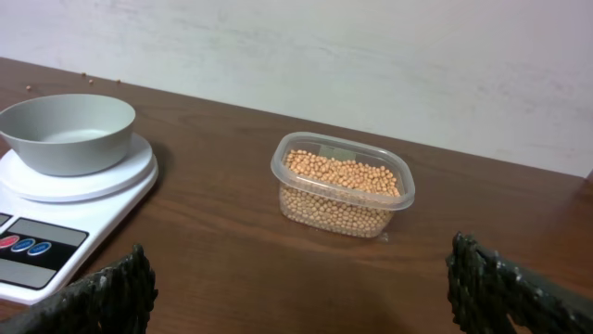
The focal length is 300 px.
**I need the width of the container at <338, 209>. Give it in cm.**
14.5 centimeters.

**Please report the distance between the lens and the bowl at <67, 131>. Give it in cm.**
35.1 centimeters.

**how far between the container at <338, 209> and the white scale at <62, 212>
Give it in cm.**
26.6 centimeters.

